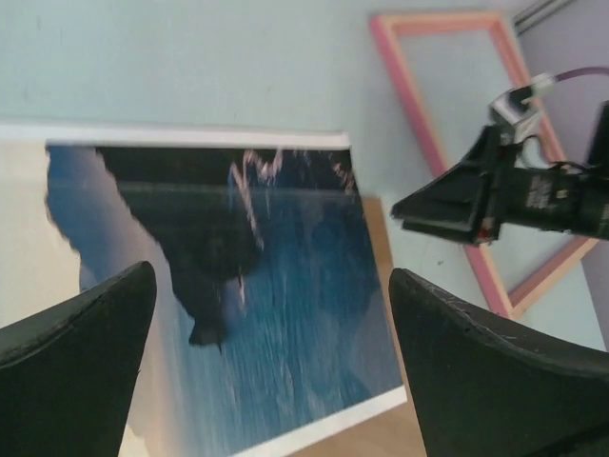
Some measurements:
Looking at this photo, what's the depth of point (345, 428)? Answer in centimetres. 38.9 centimeters
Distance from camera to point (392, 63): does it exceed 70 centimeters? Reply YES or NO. NO
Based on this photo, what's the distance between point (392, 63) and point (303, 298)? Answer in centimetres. 35.1 centimeters
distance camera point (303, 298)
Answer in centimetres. 39.6 centimeters
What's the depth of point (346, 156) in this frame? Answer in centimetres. 47.3 centimeters
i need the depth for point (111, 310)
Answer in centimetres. 10.9 centimeters
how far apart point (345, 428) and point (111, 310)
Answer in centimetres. 33.8 centimeters
